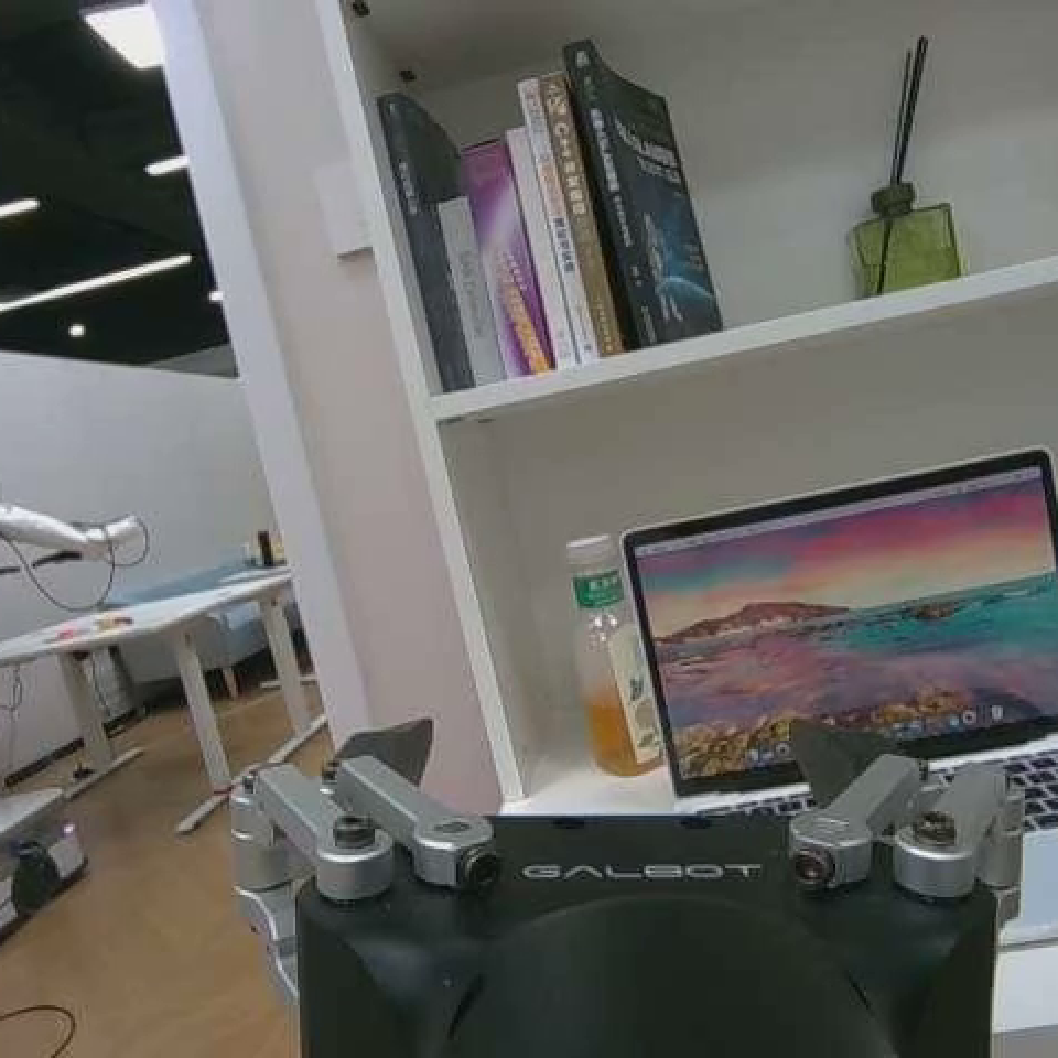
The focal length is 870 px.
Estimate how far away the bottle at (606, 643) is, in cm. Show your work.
Actual span ≈ 19.9 cm
Edge pixels: (585, 538), (632, 773)
Apparent span = √((632 − 585)² + (773 − 538)²) = 240 px
Depth = focal length × actual span ÷ apparent span = 870 × 19.9 ÷ 240 = 72.1 cm
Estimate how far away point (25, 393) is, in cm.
457.1
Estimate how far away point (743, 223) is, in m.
0.862
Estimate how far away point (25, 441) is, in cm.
449.4
